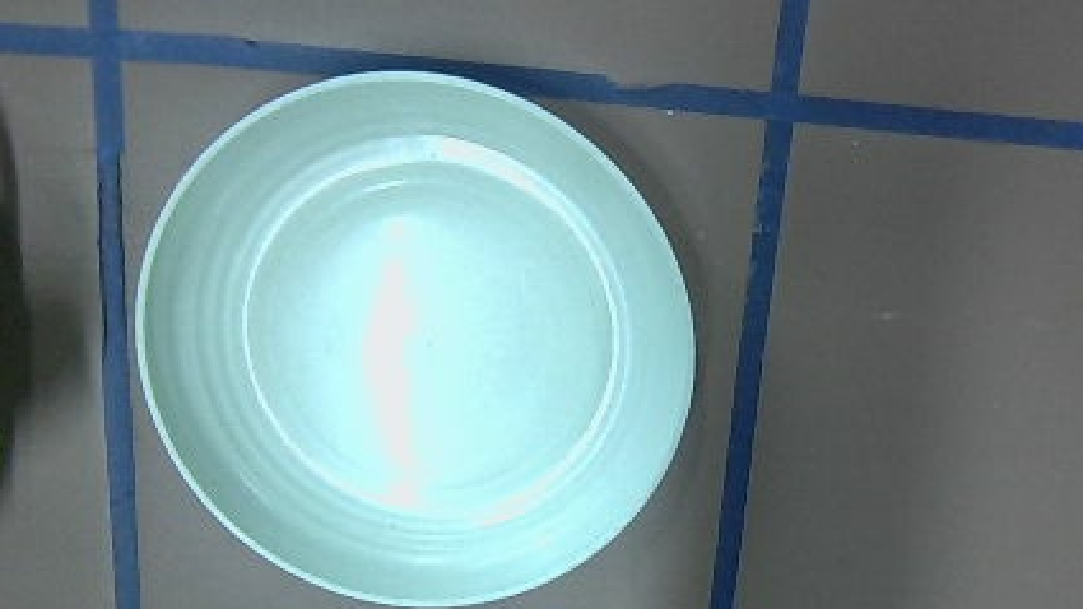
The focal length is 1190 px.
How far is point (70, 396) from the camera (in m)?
0.46
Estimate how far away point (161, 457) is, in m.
0.46
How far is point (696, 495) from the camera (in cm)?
47.9
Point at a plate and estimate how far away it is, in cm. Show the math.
Pixel: (419, 335)
Edge pixels: (162, 214), (668, 467)
Span in the image = √((668 - 162)² + (467 - 214)²) = 566 px
True span ≈ 19.9 cm
Depth = focal length × true span / span in the image = 1190 × 19.9 / 566 = 41.8 cm
